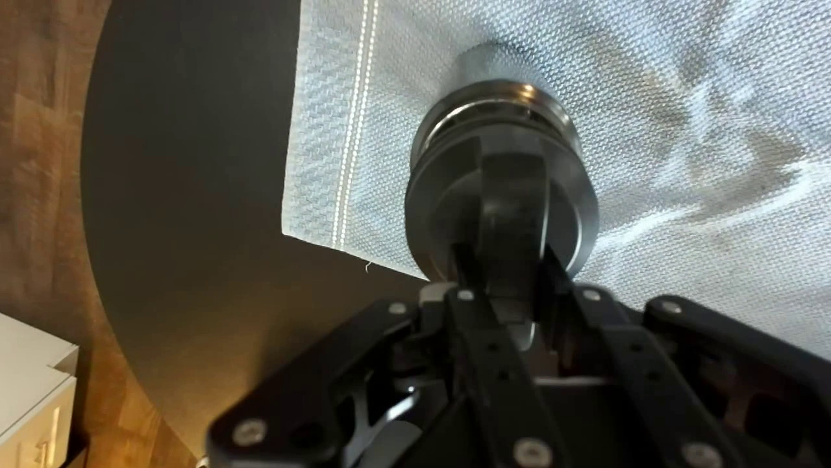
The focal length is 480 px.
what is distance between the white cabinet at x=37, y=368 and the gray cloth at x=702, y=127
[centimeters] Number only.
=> 200.0
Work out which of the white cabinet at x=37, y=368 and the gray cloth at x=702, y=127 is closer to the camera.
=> gray cloth
